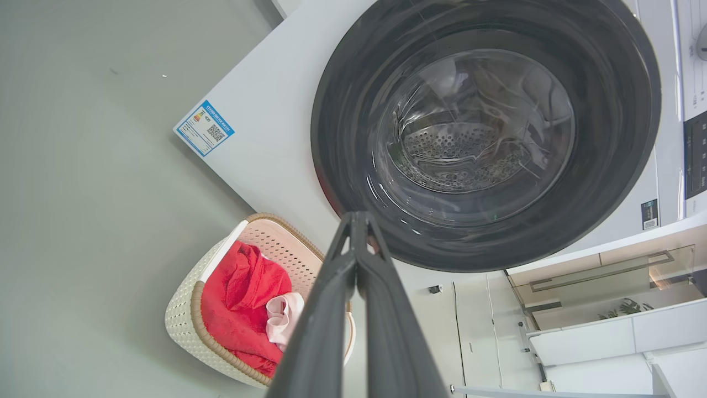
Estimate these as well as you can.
Operator: Using a camera-centered coordinate system with x right, y down, z forward, where is the blue-printed label, in cm?
Robot: (-27.7, -15.2, 49.4)
